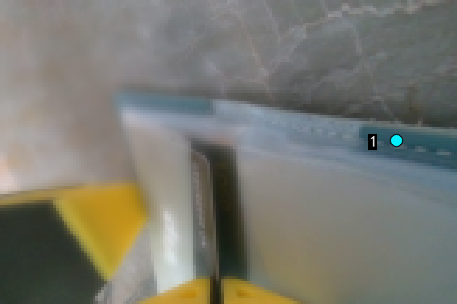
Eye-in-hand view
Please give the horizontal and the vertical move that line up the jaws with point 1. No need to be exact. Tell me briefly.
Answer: 3 cm right and 6 cm up, roughly.
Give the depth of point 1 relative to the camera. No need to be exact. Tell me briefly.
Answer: Looks like 5 cm.
